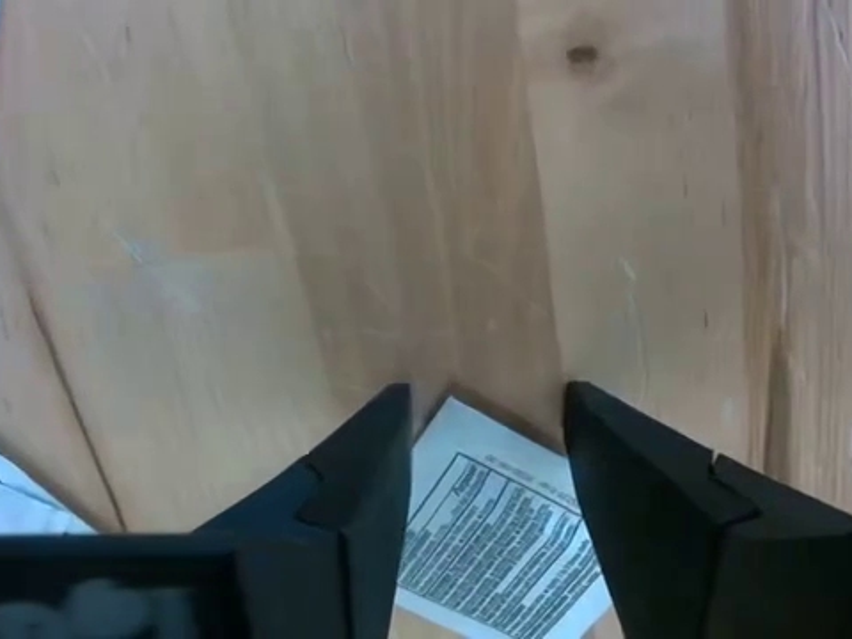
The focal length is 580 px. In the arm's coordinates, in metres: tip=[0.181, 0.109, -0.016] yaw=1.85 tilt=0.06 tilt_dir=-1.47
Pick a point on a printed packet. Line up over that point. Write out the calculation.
Printed packet: pixel (494, 522)
Going straight down, the gripper lands at: (503, 413)
Gap right in the image ≈ -0.001 m
Gap up in the image ≈ -0.022 m
Image right, in the arm's axes = (cos(yaw), sin(yaw)) = (cos(1.85), sin(1.85)) = (-0.276, 0.961)
Image up, in the arm's axes = (-sin(yaw), cos(yaw)) = (-0.961, -0.276)
Move = gap right × image right + gap up × image up = -0.001 × (-0.276, 0.961) + (-0.022) × (-0.961, -0.276) = (0.021, 0.005) m
Goal = tip + move = (0.181, 0.109) + (0.021, 0.005) = (0.202, 0.114) m
Distance to move = √(0.021² + 0.005²) = 0.022 m
Lined up before the move (within 0.02 m)? 0.022 ≥ 0.02, so no
